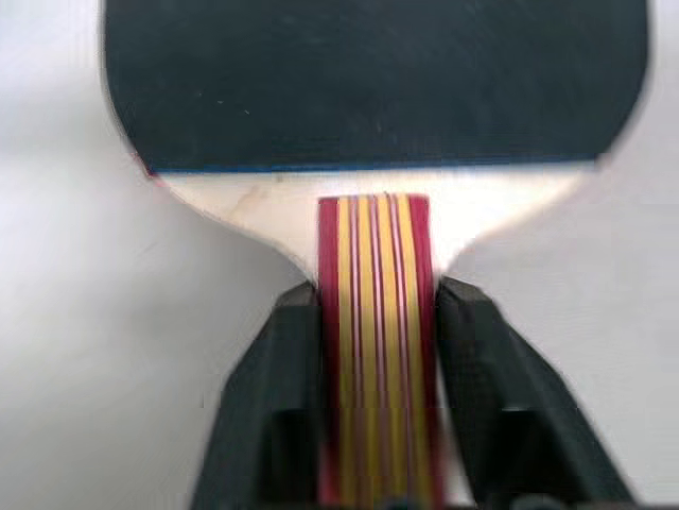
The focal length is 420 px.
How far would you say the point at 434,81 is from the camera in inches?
4.33

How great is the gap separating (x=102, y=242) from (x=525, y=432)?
0.115 m

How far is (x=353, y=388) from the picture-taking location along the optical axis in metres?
0.080

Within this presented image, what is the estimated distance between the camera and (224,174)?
101mm

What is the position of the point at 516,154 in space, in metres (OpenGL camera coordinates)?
(0.048, 0.026, -0.110)

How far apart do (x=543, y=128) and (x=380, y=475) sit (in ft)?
0.307

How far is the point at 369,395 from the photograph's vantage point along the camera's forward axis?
0.080 m

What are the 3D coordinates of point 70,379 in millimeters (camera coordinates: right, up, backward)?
(-70, -33, -110)

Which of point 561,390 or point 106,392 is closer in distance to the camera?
point 561,390

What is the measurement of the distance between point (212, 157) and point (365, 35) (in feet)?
0.170

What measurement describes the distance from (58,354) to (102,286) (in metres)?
0.021

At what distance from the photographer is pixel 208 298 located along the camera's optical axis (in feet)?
0.373

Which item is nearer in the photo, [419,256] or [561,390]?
[561,390]

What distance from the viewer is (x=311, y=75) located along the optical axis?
10.3 centimetres

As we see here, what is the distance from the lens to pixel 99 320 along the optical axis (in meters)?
0.115

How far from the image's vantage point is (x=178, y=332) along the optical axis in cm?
11.2

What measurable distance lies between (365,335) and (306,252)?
0.076 ft

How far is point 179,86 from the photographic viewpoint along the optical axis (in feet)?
0.364

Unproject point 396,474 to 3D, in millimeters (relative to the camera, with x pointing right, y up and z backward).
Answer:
(11, -41, -77)

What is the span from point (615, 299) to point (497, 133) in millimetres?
58

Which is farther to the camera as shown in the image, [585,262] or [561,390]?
[585,262]
